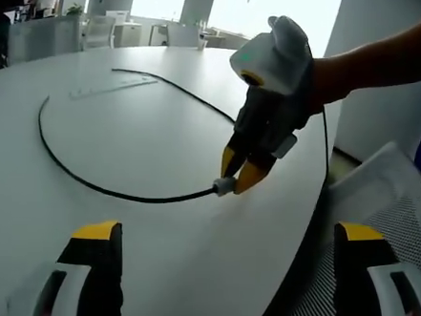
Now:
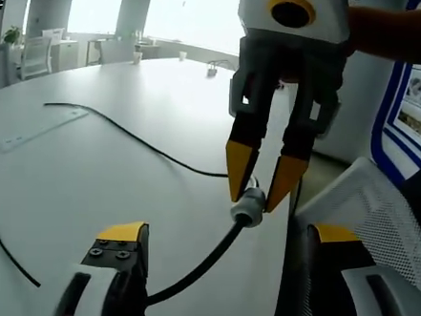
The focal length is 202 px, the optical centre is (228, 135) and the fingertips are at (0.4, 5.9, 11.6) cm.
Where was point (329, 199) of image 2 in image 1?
[359, 177]
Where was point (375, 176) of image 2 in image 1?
[400, 160]
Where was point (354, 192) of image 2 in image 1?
[381, 173]
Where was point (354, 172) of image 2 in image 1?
[381, 155]
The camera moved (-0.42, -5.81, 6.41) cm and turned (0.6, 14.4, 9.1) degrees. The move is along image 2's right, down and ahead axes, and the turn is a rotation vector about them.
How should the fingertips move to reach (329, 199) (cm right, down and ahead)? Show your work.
In image 1: (359, 177)
Lens distortion: too large to triangulate
Depth ≈ 29.9 cm
Right of the camera ≈ 17.2 cm
Down from the camera ≈ 10.7 cm
Offset = (right, down, depth) - fingertips = (17.2, 10.7, 29.9) - (0.4, 5.9, 11.6) = (16.8, 4.8, 18.3) cm
Between the fingers? no
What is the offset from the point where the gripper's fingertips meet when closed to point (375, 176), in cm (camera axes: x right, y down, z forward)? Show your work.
In image 1: (400, 160)
Lens distortion: too large to triangulate
Depth ≈ 23.4 cm
Right of the camera ≈ 21.6 cm
Down from the camera ≈ 5.9 cm
Offset = (right, down, depth) - fingertips = (21.6, 5.9, 23.4) - (0.4, 5.9, 11.6) = (21.2, 0.0, 11.8) cm
Between the fingers? no
